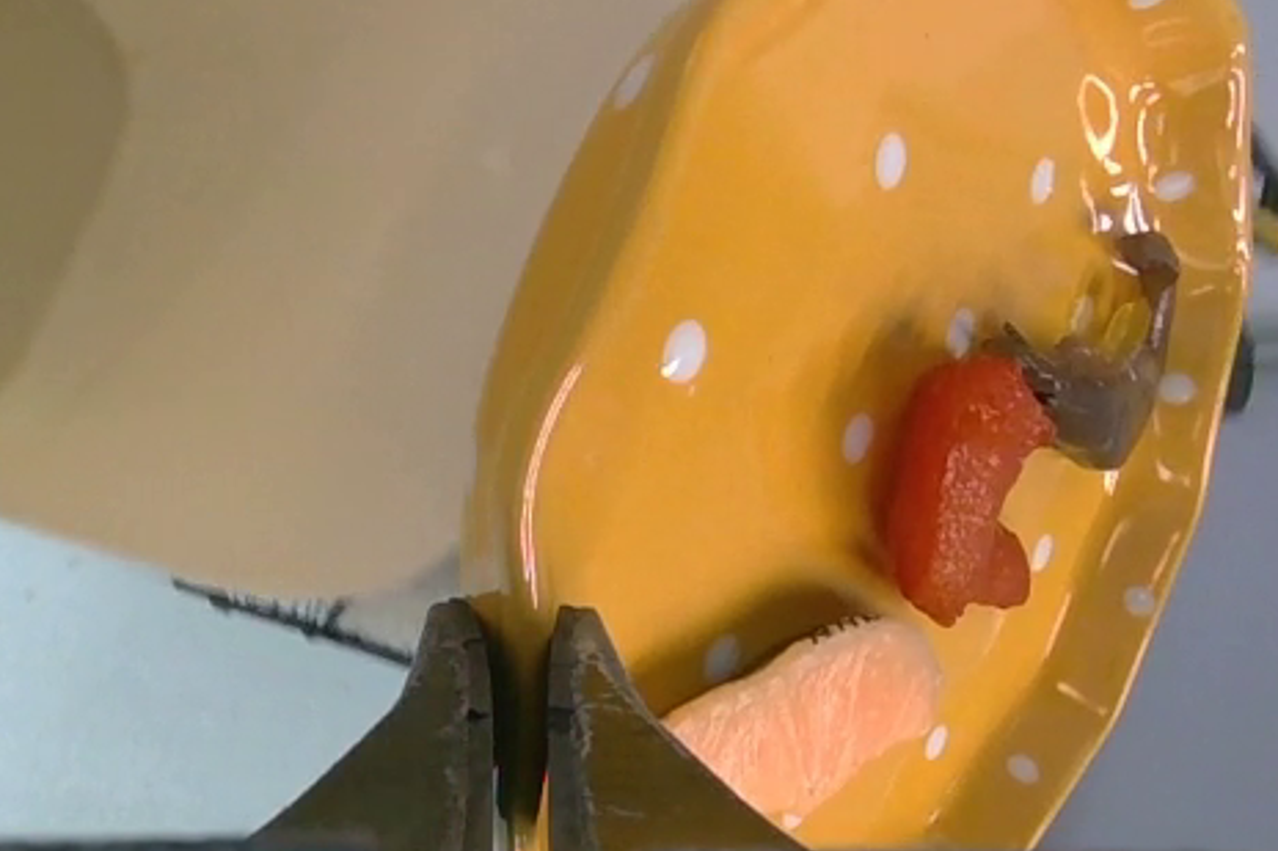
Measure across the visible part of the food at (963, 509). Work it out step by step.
Actual size ~ 4.6 cm
Opposite edges: (945, 626), (989, 354)
Size in pixels = sqrt((989 - 945)**2 + (626 - 354)**2) = 276 px
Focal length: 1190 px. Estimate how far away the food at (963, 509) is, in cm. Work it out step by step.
Distance = focal length * actual size / size in pixels = 1190 * 4.6 / 276 = 19.8 cm
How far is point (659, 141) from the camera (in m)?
0.138
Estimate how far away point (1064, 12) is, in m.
0.185
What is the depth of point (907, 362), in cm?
18.8
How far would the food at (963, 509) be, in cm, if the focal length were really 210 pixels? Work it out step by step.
Distance = focal length * actual size / size in pixels = 210 * 4.6 / 276 = 3.5 cm
